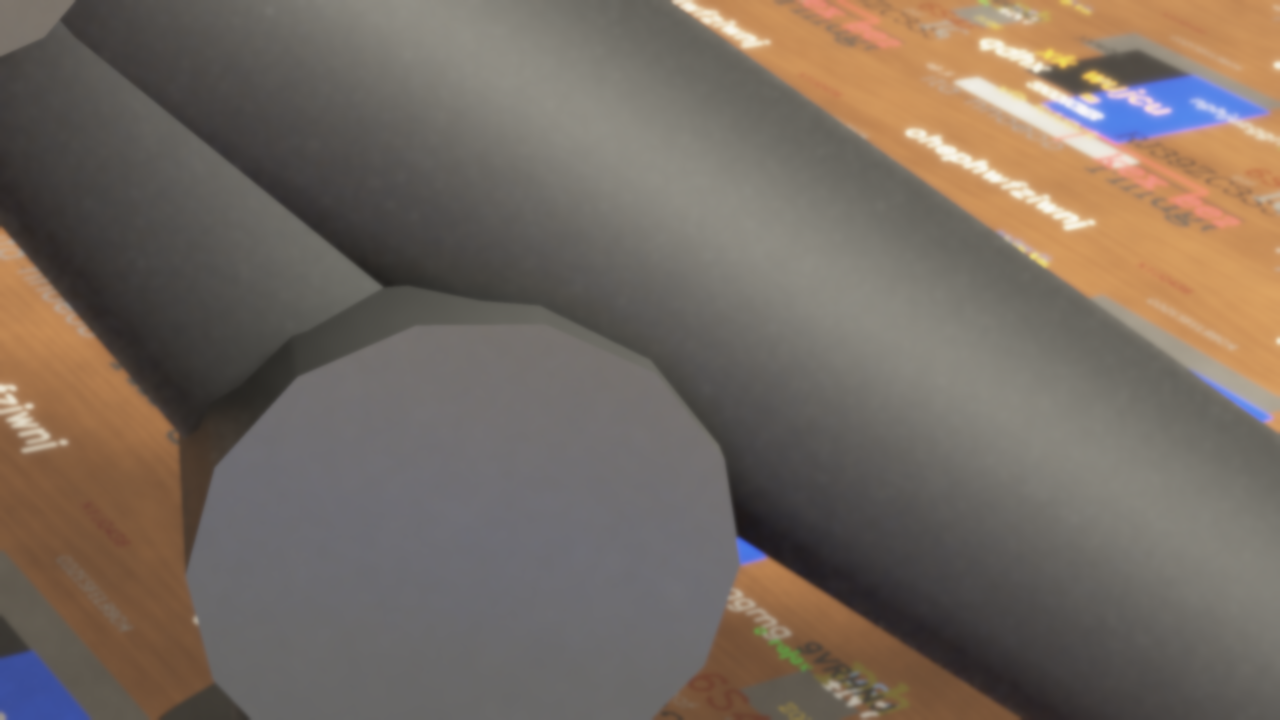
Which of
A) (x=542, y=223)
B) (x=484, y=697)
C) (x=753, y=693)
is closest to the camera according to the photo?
(x=542, y=223)

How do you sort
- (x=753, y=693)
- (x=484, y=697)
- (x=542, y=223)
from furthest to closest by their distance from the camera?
(x=753, y=693) > (x=484, y=697) > (x=542, y=223)

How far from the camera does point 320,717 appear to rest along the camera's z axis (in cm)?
57.5

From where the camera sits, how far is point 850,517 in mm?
578

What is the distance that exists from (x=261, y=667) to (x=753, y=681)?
0.790ft

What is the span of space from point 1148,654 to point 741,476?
95 millimetres

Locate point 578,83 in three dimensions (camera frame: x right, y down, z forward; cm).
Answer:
(-1.2, -5.2, 54.1)

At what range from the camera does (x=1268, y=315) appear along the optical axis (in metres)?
1.029

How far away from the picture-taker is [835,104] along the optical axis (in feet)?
3.880

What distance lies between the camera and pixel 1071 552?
1.919ft

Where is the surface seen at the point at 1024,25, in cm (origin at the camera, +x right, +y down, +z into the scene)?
(17.2, -14.9, 129.1)

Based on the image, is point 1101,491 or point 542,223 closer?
point 542,223

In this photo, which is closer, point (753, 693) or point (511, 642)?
point (511, 642)

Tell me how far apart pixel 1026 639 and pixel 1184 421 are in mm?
56

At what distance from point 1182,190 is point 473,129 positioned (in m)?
0.643

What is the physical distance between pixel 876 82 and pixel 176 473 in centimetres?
44.8

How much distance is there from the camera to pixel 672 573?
1.883 feet

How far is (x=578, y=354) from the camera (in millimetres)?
548

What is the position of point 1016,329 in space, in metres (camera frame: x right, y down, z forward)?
(0.076, -0.006, 0.580)

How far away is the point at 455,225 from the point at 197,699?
0.641 ft

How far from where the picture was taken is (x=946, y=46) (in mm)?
1257

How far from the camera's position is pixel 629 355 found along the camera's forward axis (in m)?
0.554
